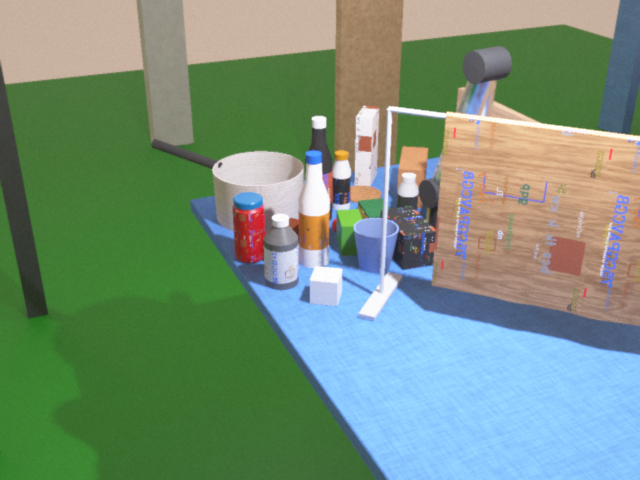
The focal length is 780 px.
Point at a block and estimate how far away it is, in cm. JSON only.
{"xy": [326, 286], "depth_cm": 140.7}
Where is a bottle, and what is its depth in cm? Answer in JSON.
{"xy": [281, 255], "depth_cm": 143.9}
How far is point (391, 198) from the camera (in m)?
1.85
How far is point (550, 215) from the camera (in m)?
1.24
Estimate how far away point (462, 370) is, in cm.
125.3
